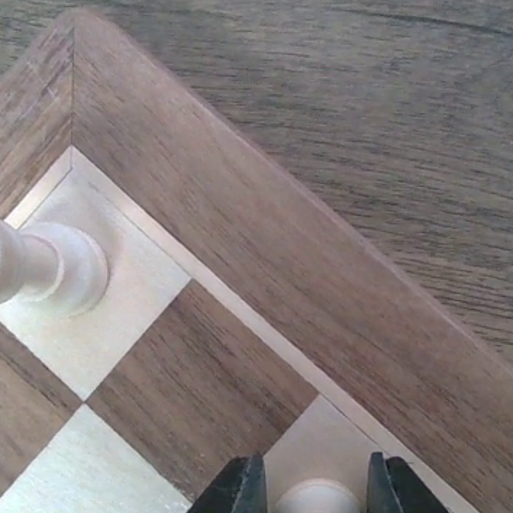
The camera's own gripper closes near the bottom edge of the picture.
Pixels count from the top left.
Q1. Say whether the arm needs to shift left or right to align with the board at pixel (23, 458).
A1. Left.

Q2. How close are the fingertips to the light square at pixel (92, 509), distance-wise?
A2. Approximately 4.1 centimetres.

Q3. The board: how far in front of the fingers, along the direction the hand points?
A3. Approximately 0.7 centimetres.

